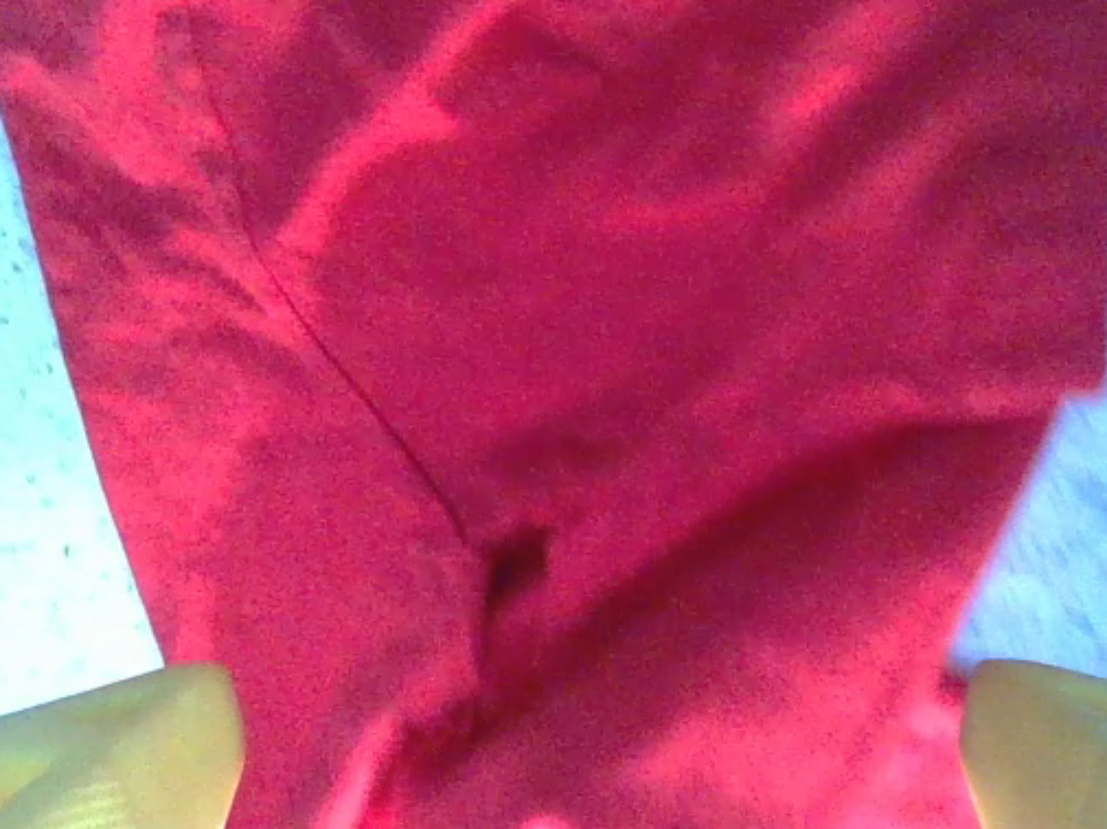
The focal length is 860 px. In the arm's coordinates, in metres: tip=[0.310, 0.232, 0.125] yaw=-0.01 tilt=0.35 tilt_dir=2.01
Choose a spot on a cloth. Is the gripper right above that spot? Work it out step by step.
Cloth: pixel (606, 248)
Going straight down, the gripper lands at: (665, 484)
Gap right in the image ≈ -0.013 m
Gap up in the image ≈ 0.050 m
Image right, in the arm's axes = (cos(yaw), sin(yaw)) = (cos(-0.01), sin(-0.01)) = (1.000, -0.010)
Image up, in the arm's axes = (-sin(yaw), cos(yaw)) = (0.010, 1.000)
Move = gap right × image right + gap up × image up = -0.013 × (1.000, -0.010) + 0.050 × (0.010, 1.000) = (-0.012, 0.050) m
New position = tip + move = (0.310, 0.232) + (-0.012, 0.050) = (0.298, 0.282) m
Length of the move = √((-0.012)² + 0.050²) = 0.051 m
Lined up (within 0.02 m)? 0.051 ≥ 0.02, so no
